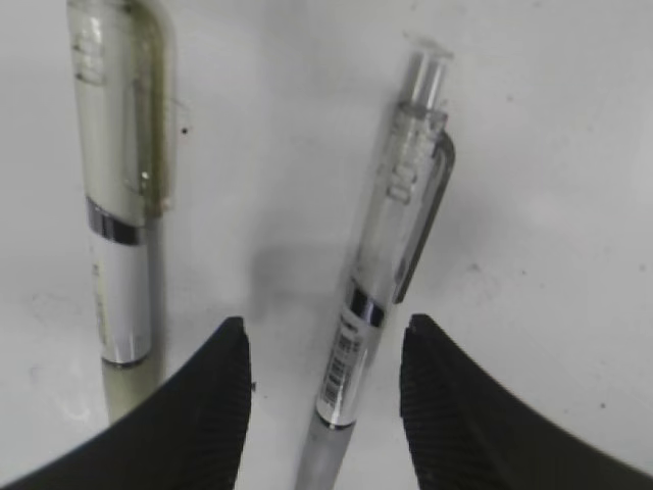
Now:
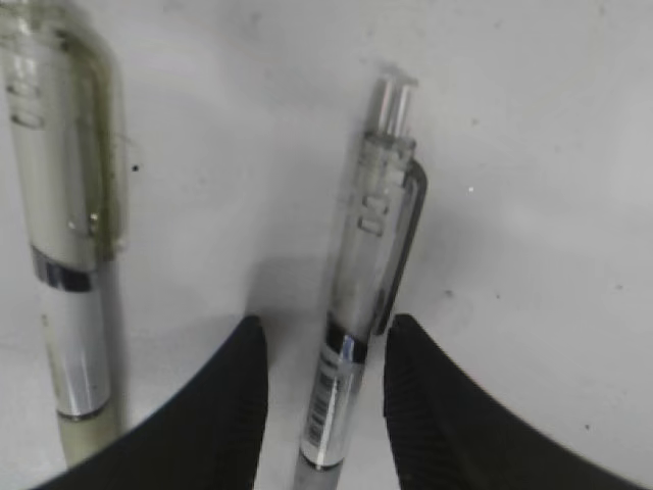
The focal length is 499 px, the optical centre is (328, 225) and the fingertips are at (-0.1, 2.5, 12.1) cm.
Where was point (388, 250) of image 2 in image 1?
[413, 218]
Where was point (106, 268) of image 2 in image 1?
[154, 225]
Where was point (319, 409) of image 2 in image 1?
[337, 370]
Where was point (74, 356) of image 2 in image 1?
[121, 307]
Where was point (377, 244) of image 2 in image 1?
[403, 212]
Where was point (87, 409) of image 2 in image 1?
[129, 359]
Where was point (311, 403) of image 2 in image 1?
[329, 364]
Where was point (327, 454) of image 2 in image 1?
[341, 414]
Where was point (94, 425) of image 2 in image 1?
[135, 374]
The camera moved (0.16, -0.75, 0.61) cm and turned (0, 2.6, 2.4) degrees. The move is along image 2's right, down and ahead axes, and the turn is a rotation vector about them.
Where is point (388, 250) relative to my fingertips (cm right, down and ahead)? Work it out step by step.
Same point in image 1: (413, 218)
Lens distortion: small
Corrected for the turn = (413, 218) rotated by (0, -2.6, -2.4) degrees = (390, 215)
Disparity in y = 215 - 250 = -35 px
Pixels from centre = 215 - 225 = -10 px
Depth = (focal length × move down - pixels from centre × move ahead) / disparity = (499 × (-0.75) - (-10) × 0.61) / (-35) = (-374.25 - (-6.1)) / (-35) = -368.15 / (-35) = 10.5 cm
Right of the camera = (x - centre x) × depth / focal length = (388 - 328) × 10.5 / 499 = 1.3 cm
Down from the camera = (y - centre y) × depth / focal length = (250 - 225) × 10.5 / 499 = 0.5 cm
Offset = (right, down, depth) - fingertips = (1.3, 0.5, 10.5) - (-0.1, 2.5, 12.1) = (1.4, -2.0, -1.6) cm
Between the fingers? no
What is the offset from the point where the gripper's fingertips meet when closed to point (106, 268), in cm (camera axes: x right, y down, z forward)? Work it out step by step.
Same point in image 1: (154, 225)
Lens distortion: small
Corrected for the turn = (154, 225) rotated by (0, -2.6, -2.4) degrees = (128, 233)
Disparity in y = 233 - 268 = -35 px
Pixels from centre = 233 - 225 = 8 px
Depth = (focal length × move down - pixels from centre × move ahead) / disparity = (499 × (-0.75) - 8 × 0.61) / (-35) = (-374.25 - 4.88) / (-35) = -379.13 / (-35) = 10.8 cm
Right of the camera = (x - centre x) × depth / focal length = (106 - 328) × 10.8 / 499 = -4.8 cm
Down from the camera = (y - centre y) × depth / focal length = (268 - 225) × 10.8 / 499 = 0.9 cm
Offset = (right, down, depth) - fingertips = (-4.8, 0.9, 10.8) - (-0.1, 2.5, 12.1) = (-4.7, -1.6, -1.3) cm
Between the fingers? no
